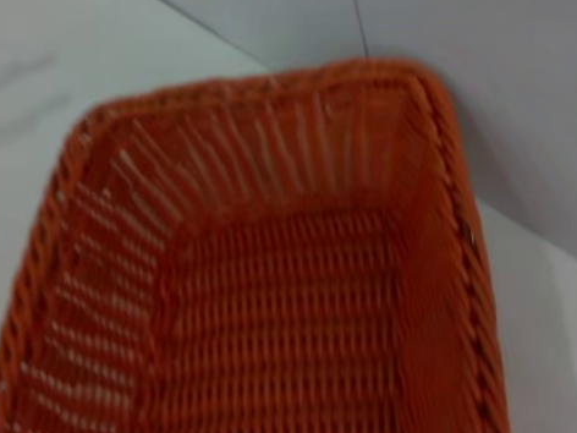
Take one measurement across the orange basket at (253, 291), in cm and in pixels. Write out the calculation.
Physical size ≈ 21.9 cm
Edge pixels: (23, 265), (487, 266)
Size in the image = √((487 - 23)² + (266 - 265)²) = 464 px
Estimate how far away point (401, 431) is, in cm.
35.6
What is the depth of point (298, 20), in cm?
45.7
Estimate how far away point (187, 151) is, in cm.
42.4
